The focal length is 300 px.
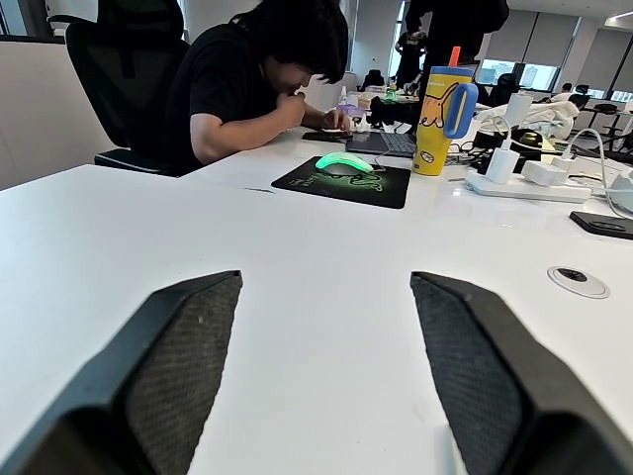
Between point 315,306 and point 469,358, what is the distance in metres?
0.203

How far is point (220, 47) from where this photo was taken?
745 millimetres

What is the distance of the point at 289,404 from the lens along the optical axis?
0.604 ft

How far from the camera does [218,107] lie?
72.7 centimetres

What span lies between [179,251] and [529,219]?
1.743 ft

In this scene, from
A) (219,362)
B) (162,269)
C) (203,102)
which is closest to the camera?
(219,362)

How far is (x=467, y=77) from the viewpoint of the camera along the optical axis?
0.586 metres

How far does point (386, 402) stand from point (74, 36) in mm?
1202

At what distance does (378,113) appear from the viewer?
4.089 feet

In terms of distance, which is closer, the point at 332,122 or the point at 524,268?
the point at 524,268

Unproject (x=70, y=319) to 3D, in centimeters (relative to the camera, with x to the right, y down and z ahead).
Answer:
(-19.0, 4.5, 22.6)

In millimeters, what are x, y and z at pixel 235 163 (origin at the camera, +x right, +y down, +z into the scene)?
(-187, -207, 644)

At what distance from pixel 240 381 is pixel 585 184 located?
0.892 meters

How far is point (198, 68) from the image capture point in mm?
737

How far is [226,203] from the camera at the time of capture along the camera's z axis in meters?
0.444

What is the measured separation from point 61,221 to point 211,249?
0.618ft

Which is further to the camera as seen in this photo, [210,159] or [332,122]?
[332,122]

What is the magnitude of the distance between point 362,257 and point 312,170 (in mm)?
363

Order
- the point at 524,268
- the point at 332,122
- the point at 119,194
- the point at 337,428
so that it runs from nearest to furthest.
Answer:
1. the point at 337,428
2. the point at 524,268
3. the point at 119,194
4. the point at 332,122

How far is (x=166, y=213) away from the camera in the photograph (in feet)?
1.302

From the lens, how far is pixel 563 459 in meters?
0.047

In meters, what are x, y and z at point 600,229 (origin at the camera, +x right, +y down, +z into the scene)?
(0.430, -0.048, 0.462)

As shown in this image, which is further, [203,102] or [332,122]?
[332,122]
